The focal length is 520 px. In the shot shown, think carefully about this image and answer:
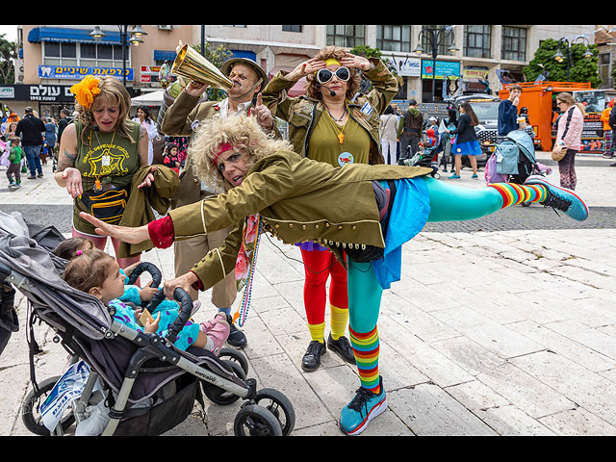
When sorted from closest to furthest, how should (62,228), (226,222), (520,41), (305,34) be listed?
(226,222) < (62,228) < (305,34) < (520,41)

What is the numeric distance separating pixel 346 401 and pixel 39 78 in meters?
35.4

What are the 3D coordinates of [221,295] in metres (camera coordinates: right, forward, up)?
(-0.61, 3.70, -0.45)

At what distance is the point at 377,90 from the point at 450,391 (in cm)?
204

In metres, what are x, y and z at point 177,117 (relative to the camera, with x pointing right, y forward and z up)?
(-0.86, 3.43, 0.74)

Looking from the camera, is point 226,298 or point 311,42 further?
point 311,42

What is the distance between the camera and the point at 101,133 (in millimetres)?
3375

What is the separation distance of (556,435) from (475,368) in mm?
734

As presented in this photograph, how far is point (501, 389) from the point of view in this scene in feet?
9.95

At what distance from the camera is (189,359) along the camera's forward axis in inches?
94.9

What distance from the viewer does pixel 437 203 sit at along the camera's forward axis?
2588 millimetres

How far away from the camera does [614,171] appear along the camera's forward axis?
14047 mm

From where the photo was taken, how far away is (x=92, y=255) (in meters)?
2.40

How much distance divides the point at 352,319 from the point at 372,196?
700mm

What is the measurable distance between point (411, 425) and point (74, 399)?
1.66 meters

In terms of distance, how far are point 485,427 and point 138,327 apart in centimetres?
180

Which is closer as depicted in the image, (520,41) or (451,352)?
(451,352)

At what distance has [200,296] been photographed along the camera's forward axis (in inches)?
184

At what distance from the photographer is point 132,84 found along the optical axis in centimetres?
3309

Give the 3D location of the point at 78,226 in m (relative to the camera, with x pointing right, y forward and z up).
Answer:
(-1.53, 3.48, 0.03)

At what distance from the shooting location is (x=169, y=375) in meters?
2.38

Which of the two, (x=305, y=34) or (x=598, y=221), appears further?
(x=305, y=34)

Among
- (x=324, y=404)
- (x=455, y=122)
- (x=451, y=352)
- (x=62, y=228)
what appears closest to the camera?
(x=324, y=404)
